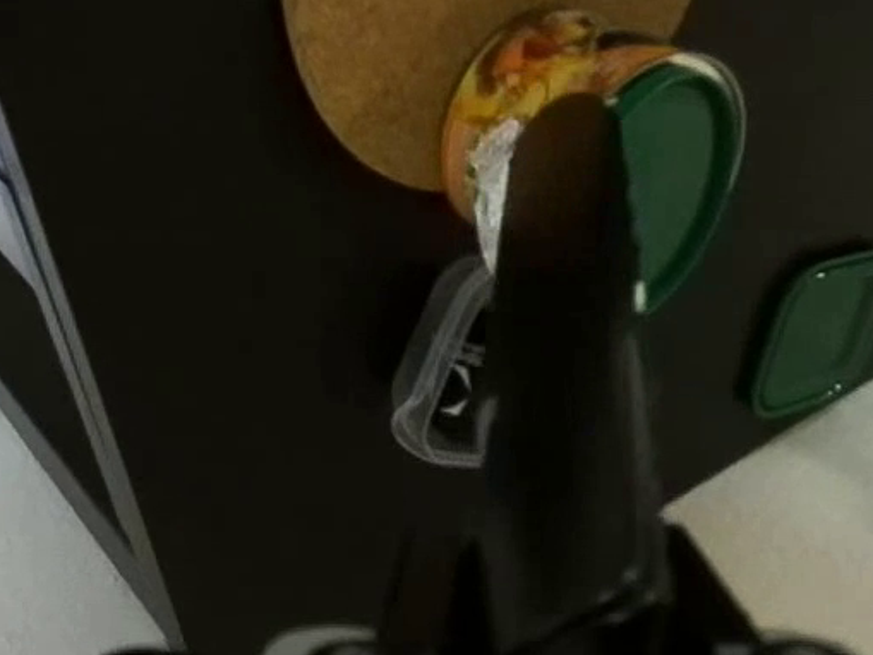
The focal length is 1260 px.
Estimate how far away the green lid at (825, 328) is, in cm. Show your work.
Physical size ~ 9.0 cm
Opposite edges: (791, 413), (855, 254)
Size in pixels = sqrt((855 - 791)**2 + (413 - 254)**2) = 171 px
Distance = focal length * physical size / size in pixels = 1260 * 9.0 / 171 = 66.3 cm
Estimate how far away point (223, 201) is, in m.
0.415
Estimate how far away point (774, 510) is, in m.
0.659
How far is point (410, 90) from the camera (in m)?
0.421
